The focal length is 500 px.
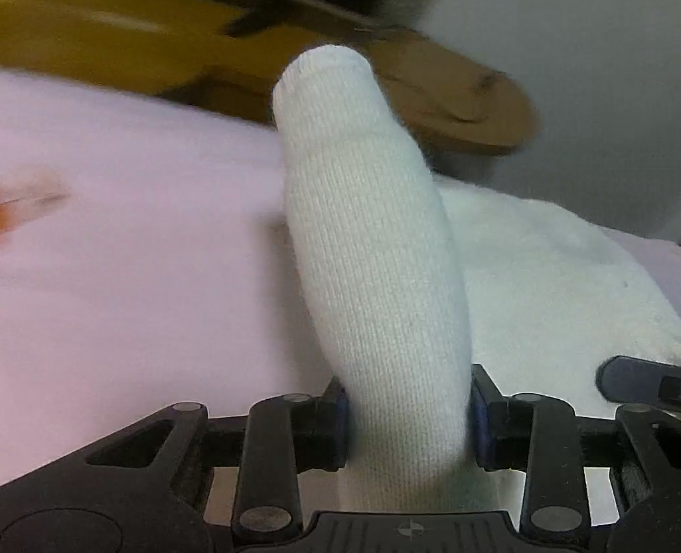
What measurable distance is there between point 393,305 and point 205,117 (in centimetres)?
36.2

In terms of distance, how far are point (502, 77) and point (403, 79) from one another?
0.445 metres

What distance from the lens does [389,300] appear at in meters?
0.126

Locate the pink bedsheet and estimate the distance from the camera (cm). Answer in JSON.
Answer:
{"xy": [47, 316], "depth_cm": 24.4}

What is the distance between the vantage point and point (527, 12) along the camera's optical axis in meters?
1.023

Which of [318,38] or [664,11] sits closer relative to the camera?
[318,38]

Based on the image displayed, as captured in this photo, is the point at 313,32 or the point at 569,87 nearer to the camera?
the point at 313,32

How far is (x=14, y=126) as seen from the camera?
1.012ft

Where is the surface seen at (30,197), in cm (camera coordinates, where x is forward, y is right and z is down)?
(28.4, -21.0, -4.9)

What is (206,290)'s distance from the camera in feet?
1.007

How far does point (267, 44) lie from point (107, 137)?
0.476 meters

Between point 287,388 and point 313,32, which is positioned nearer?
point 287,388

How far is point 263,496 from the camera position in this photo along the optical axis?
7.1 centimetres

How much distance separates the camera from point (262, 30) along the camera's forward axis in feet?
2.479

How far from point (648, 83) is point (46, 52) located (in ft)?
4.944

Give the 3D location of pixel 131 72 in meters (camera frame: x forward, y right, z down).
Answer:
(0.569, -0.280, -0.257)

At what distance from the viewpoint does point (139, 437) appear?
9.1cm

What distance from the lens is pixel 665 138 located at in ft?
4.528

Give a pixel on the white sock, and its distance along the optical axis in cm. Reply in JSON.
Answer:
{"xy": [385, 263], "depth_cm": 12.9}
